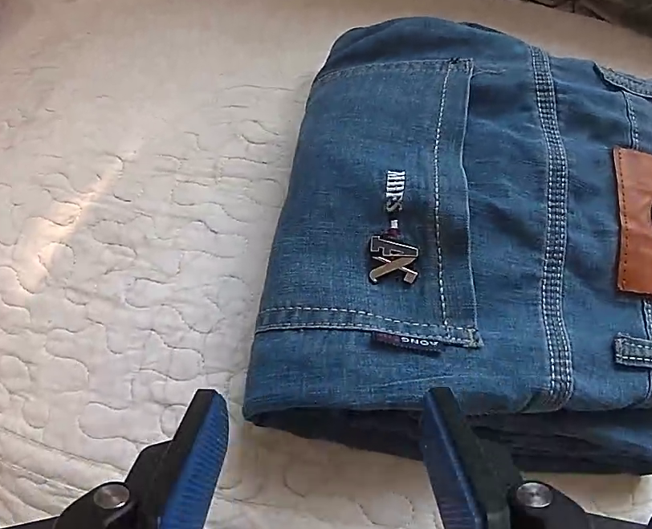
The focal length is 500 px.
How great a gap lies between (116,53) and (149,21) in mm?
53

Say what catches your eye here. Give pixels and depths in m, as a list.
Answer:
- pants (479, 252): 0.188 m
- small metal logo badge (393, 260): 0.187 m

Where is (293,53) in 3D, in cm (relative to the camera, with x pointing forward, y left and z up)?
(33.1, 2.3, 15.1)

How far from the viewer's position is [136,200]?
25.6cm

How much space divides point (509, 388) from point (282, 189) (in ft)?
0.515

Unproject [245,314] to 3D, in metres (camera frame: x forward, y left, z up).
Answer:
(0.219, 0.036, -0.022)

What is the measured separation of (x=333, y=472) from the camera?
188 mm

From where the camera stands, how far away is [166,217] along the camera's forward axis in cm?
24.9

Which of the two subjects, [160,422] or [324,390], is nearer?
[324,390]

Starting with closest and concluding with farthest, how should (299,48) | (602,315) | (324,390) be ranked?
(324,390) < (602,315) < (299,48)

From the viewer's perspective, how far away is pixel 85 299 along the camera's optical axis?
223 mm

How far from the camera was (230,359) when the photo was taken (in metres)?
0.208

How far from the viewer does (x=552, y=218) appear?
19.7cm

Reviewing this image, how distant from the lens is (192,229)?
0.246 meters

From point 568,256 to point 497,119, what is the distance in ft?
0.241

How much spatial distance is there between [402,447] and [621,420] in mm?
92

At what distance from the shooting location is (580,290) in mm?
192

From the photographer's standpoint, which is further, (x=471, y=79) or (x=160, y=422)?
(x=471, y=79)
